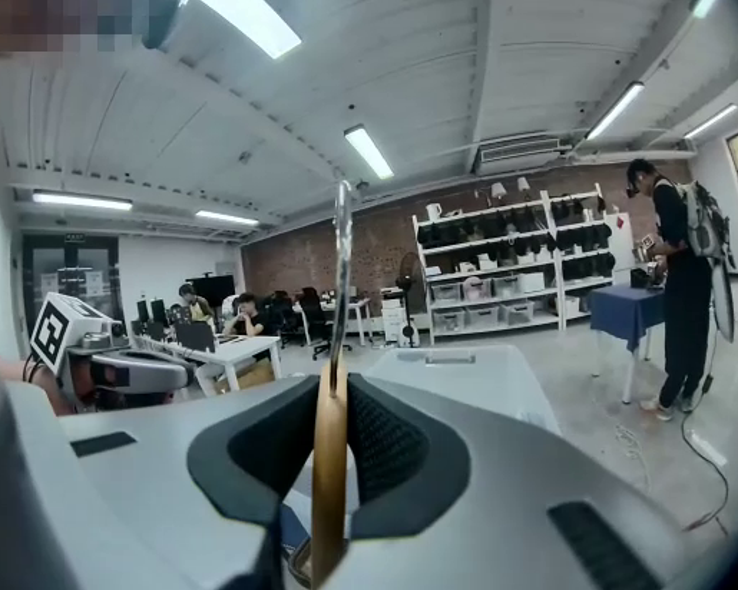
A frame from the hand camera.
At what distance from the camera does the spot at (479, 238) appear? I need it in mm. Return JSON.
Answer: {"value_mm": 3044}
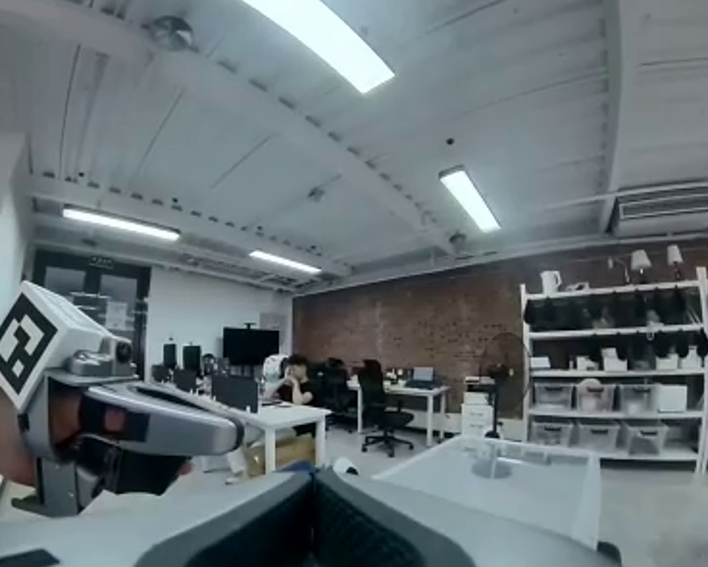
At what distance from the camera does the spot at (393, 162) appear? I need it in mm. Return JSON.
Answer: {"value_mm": 2598}
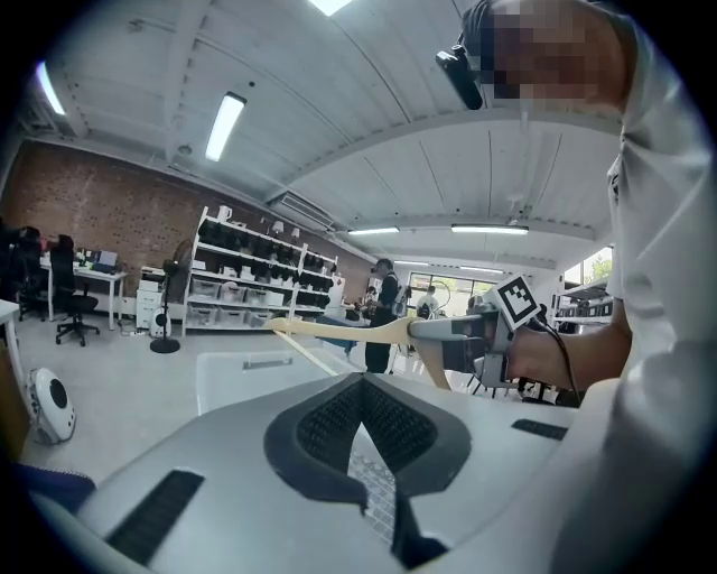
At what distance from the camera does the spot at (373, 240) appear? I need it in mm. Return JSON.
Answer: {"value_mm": 4914}
